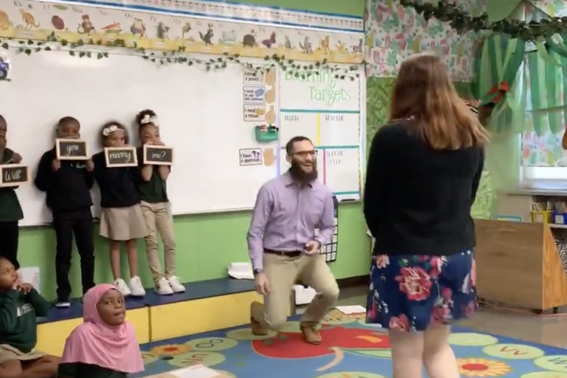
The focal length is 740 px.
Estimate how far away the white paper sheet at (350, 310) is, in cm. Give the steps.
Opposite edges: (337, 309), (365, 308)
Real size: about 19.2 cm
Size in the image = sqrt((365 - 337)^2 + (309 - 308)^2) = 28 px
Depth = focal length * real size / size in the image = 740 * 19.2 / 28 = 507.4 cm
